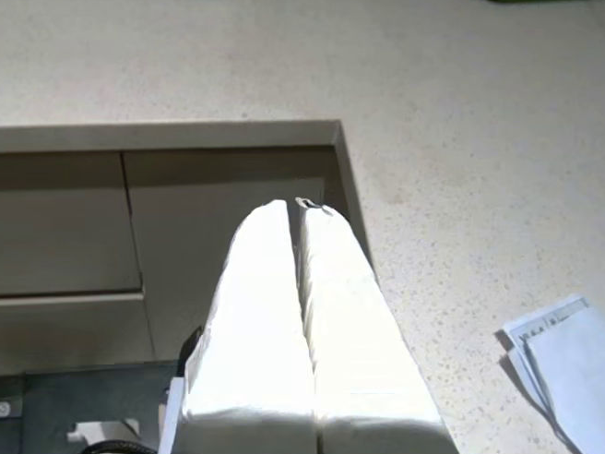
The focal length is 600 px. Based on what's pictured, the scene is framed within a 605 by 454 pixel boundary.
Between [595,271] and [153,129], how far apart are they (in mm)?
436

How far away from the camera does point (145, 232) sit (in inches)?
30.43

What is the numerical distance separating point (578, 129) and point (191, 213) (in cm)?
44.8

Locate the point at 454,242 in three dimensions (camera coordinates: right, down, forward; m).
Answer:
(0.136, 0.015, 0.564)

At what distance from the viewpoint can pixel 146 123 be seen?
58.3cm

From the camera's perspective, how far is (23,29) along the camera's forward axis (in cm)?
62.8

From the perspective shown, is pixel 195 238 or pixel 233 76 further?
pixel 195 238

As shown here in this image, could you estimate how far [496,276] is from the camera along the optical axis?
0.55 m

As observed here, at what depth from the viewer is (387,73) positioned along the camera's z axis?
67.7 cm

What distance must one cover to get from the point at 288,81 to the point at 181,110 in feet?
0.40

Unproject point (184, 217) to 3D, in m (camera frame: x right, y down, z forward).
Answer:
(-0.153, -0.012, 0.759)

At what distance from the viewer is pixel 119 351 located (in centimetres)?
104.1

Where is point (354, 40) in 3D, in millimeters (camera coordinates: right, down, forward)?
(56, -212, 700)

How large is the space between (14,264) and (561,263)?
2.198 feet

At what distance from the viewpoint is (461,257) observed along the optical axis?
1.822 ft

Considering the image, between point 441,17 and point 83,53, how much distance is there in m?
0.42

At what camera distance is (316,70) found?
663 mm

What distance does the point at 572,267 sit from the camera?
22.40 inches

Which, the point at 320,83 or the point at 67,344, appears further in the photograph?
the point at 67,344

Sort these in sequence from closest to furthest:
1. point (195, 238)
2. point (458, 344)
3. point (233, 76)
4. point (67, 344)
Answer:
point (458, 344) → point (233, 76) → point (195, 238) → point (67, 344)

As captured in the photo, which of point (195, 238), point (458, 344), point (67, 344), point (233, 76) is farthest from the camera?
point (67, 344)

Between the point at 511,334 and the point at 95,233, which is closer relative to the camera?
the point at 511,334

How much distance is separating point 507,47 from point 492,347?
1.277 feet
